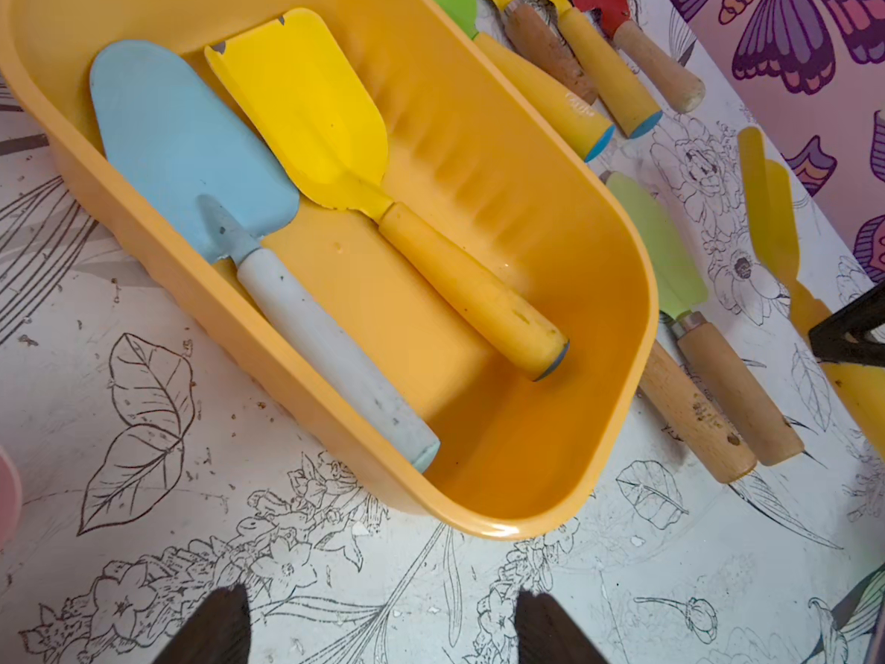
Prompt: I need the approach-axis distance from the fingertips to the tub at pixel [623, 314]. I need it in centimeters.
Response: 13.6 centimeters

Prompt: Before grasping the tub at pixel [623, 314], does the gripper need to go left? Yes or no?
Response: no

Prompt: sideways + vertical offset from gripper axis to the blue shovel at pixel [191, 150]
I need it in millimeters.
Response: left by 76 millimeters, up by 60 millimeters

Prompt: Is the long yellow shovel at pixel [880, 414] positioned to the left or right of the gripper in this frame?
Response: right

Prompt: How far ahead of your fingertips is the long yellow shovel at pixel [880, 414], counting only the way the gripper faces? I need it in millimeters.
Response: 141 millimeters

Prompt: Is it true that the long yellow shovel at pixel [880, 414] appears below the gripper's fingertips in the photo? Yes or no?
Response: no

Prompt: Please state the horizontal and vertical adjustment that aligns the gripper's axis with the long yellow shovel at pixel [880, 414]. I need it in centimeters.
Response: right by 24.4 centimeters, down by 5.6 centimeters

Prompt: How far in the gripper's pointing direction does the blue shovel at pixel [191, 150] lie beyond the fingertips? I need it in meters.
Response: 0.143 meters

